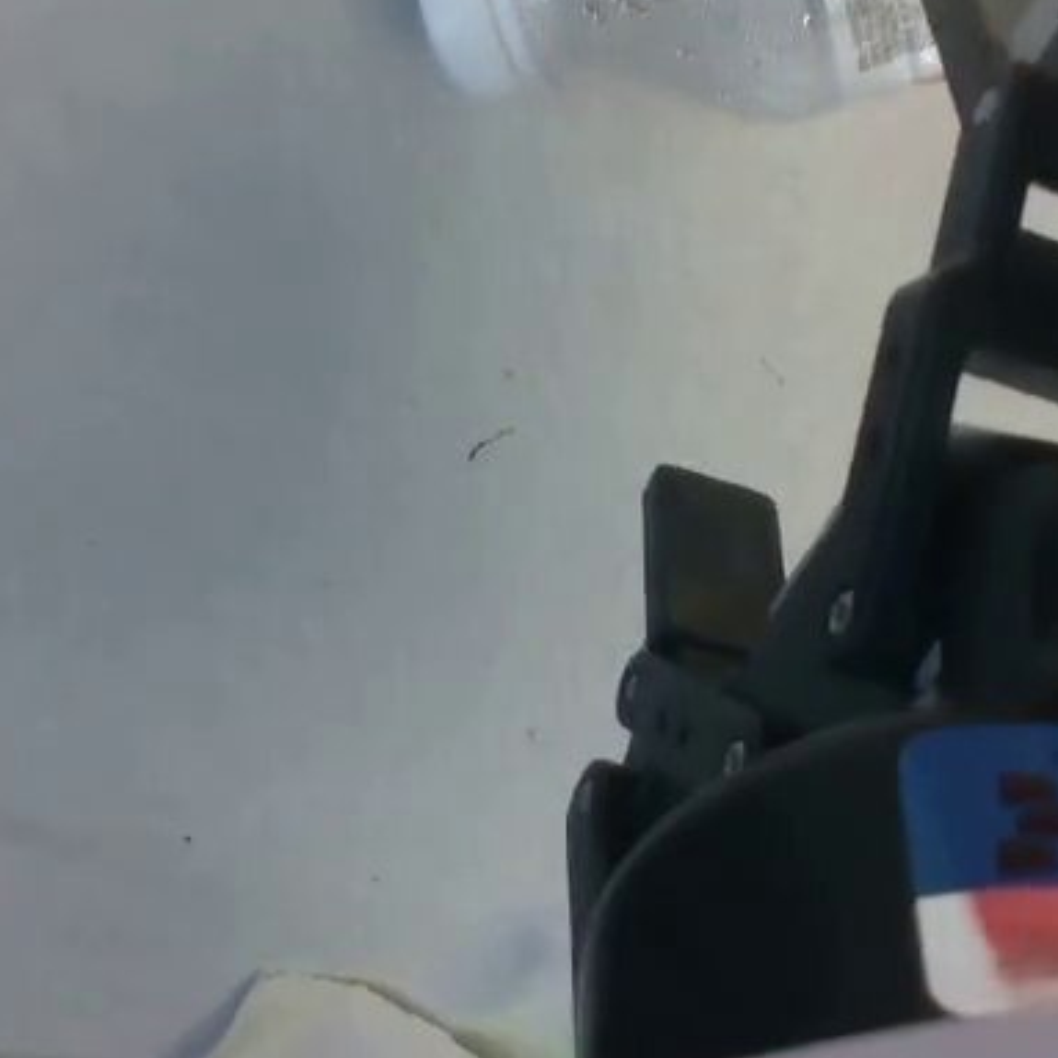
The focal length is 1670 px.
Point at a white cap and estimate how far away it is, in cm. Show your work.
Pixel: (476, 31)
Edges: (427, 22), (515, 1)
Size in pixels = sqrt((515 - 427)**2 + (22 - 1)**2) = 90 px
Physical size ~ 1.7 cm
Distance = focal length * physical size / size in pixels = 1670 * 1.7 / 90 = 31.5 cm
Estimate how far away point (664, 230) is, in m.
0.40
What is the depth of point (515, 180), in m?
0.39
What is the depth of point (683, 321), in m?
0.42
